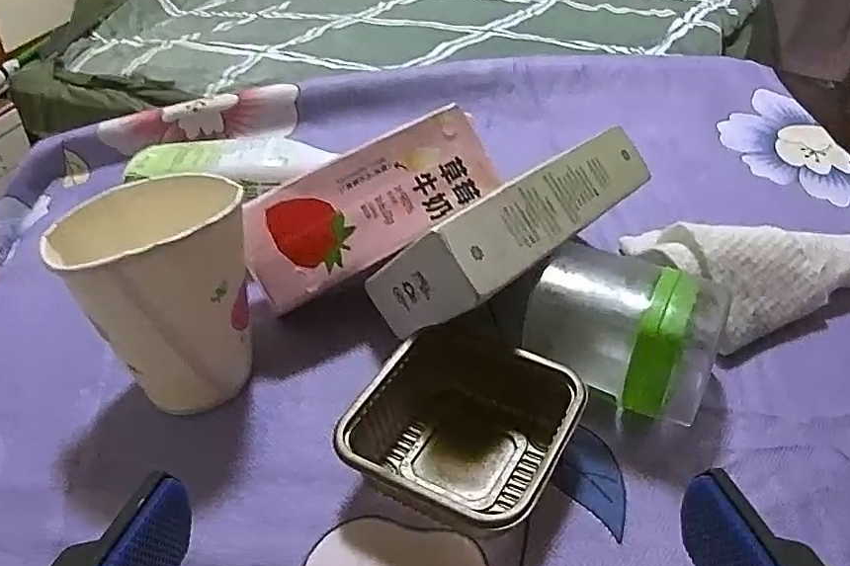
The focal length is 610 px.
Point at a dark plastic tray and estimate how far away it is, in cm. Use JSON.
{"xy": [465, 435], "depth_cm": 22.6}
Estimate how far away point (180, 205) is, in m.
0.223
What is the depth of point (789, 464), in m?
0.199
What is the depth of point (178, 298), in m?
0.204
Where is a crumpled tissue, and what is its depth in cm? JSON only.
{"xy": [761, 267], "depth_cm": 24.2}
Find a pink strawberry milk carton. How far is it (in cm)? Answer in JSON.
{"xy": [356, 217], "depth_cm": 25.9}
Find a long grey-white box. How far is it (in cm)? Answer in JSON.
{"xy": [514, 217], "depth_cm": 21.6}
